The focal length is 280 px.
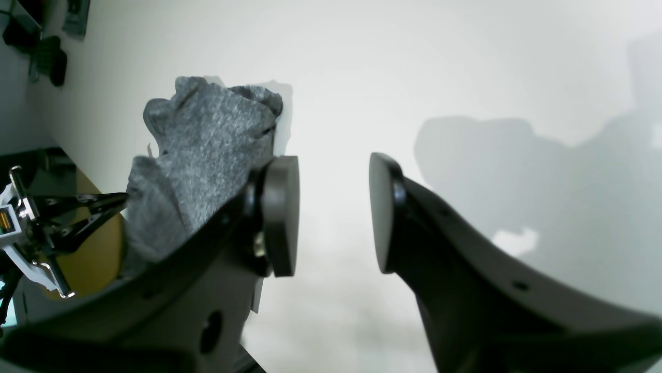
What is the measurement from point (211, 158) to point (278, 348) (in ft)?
0.700

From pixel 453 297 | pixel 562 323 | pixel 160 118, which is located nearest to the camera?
pixel 562 323

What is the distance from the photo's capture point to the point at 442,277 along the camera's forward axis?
0.236ft

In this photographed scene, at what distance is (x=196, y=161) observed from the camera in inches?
12.82

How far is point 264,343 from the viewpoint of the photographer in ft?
1.007

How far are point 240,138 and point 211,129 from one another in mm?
49

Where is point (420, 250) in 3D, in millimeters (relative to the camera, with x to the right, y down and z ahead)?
(25, 18, 81)

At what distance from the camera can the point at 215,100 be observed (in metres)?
0.305

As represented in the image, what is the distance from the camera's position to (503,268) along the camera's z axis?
2.33 inches

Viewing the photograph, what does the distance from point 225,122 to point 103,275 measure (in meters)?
0.882

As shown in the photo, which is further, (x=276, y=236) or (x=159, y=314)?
(x=276, y=236)

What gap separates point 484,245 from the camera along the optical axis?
0.217ft

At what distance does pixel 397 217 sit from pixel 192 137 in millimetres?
316

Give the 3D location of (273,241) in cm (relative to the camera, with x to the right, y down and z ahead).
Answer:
(-1.8, 1.7, 8.7)

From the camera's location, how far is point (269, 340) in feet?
0.995

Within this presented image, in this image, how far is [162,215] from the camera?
1.270 feet

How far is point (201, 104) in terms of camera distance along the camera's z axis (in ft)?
1.059

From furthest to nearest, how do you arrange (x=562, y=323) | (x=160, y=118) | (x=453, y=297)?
(x=160, y=118)
(x=453, y=297)
(x=562, y=323)

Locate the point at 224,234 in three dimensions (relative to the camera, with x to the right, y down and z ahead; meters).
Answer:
(-0.029, 0.013, 0.075)

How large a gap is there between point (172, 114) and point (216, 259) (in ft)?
1.183

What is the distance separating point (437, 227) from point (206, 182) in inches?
11.46

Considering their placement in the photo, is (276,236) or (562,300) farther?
(276,236)
